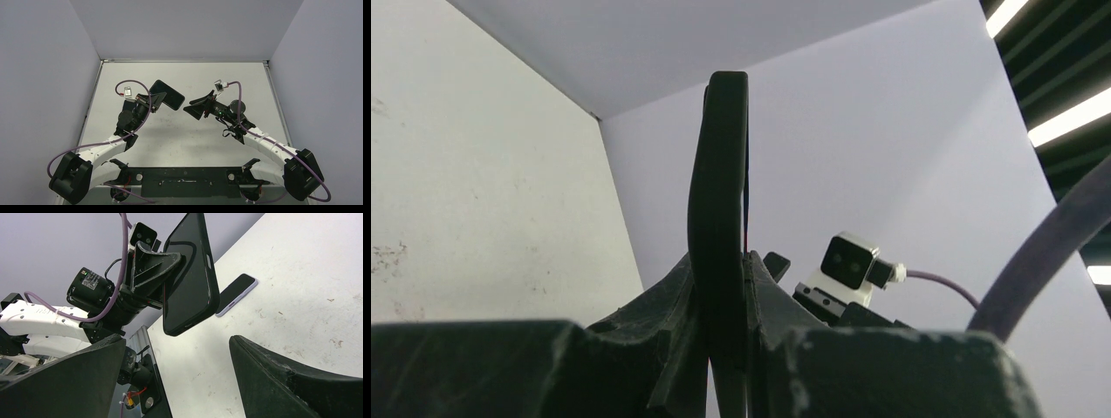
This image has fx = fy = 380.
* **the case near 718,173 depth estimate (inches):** 3.3
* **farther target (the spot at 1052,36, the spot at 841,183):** spot at 1052,36
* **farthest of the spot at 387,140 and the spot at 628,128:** spot at 628,128
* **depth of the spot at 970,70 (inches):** 33.6
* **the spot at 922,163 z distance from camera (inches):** 32.7
